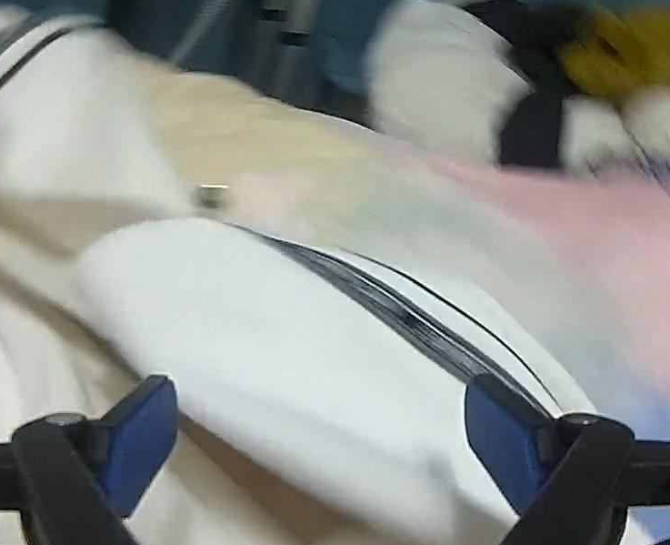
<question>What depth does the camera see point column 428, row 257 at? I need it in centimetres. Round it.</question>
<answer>Roughly 41 cm from the viewpoint.</answer>
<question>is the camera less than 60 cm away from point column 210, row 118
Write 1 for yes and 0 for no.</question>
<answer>1</answer>
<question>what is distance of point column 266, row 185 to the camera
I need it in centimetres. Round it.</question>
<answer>About 45 cm from the camera.</answer>
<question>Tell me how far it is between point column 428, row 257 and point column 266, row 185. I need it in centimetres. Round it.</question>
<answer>That's roughly 12 cm.</answer>
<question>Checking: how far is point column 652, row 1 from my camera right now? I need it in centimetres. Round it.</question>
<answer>133 cm.</answer>
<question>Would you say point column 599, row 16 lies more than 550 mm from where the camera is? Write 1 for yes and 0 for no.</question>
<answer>1</answer>
